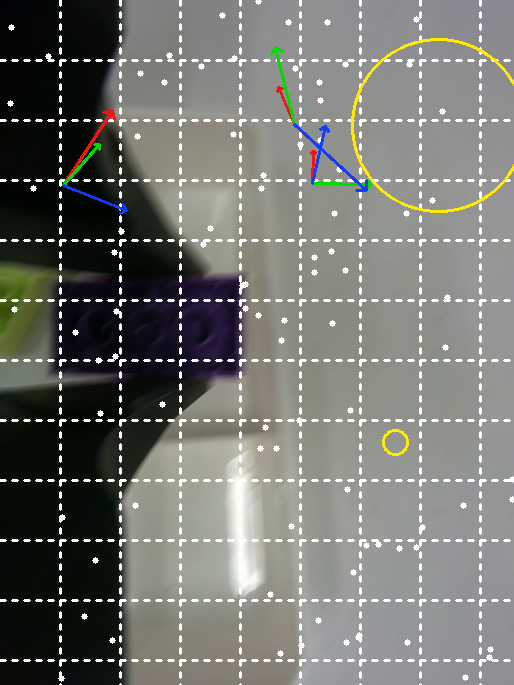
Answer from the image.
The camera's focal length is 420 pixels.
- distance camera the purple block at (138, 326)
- 0.130 m
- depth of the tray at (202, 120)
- 0.230 m
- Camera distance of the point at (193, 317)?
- 0.131 m
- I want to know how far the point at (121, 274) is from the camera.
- 0.122 m
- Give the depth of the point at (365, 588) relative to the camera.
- 0.243 m
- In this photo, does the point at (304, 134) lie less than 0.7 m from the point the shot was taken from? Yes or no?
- yes
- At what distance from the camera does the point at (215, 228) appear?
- 0.280 m
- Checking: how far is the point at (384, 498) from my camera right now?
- 0.256 m
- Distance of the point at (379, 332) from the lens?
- 0.282 m
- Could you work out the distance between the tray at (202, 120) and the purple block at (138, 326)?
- 0.154 m
